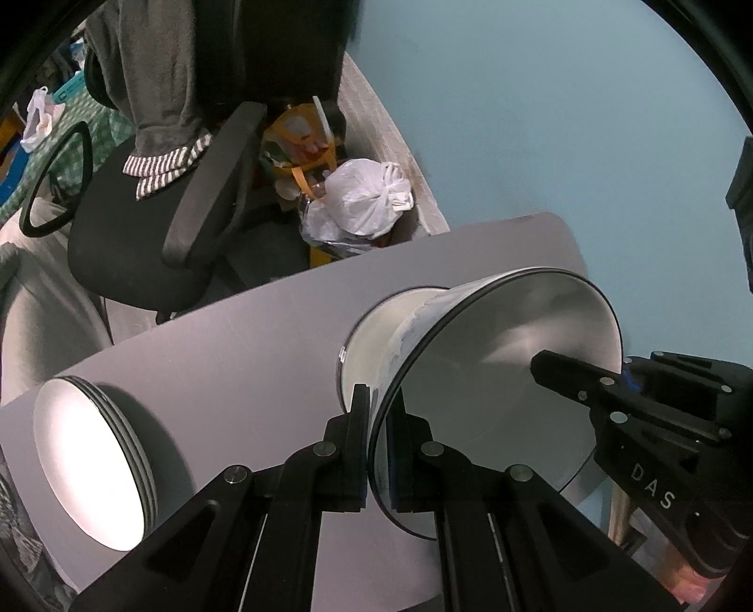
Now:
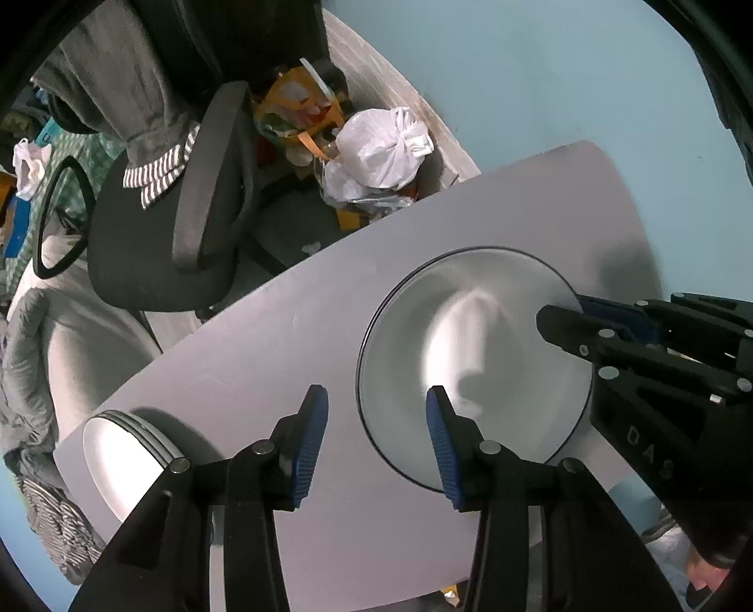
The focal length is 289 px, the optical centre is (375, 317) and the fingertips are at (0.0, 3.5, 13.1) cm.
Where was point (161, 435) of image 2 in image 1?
[119, 410]
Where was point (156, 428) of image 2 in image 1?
[114, 403]
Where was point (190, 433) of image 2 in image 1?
[147, 416]
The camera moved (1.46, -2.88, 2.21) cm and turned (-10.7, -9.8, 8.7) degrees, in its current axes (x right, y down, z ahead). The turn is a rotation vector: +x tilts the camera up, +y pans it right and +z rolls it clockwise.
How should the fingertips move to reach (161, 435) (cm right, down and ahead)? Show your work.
Match in image 1: (119, 410)
Lens distortion: too large to triangulate
Estimated depth: about 18.6 cm
Right of the camera: about -18.7 cm
Down from the camera: about 10.2 cm
From the fingertips = (right, down, depth) - fingertips = (-18.7, 10.2, 18.6) - (0.0, 3.5, 13.1) = (-18.7, 6.7, 5.5) cm
Between the fingers? no
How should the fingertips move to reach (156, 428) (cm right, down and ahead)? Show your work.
Match in image 1: (114, 403)
Lens distortion: too large to triangulate
Estimated depth: about 18.9 cm
Right of the camera: about -19.6 cm
Down from the camera: about 9.8 cm
From the fingertips = (right, down, depth) - fingertips = (-19.6, 9.8, 18.9) - (0.0, 3.5, 13.1) = (-19.6, 6.3, 5.8) cm
Between the fingers? no
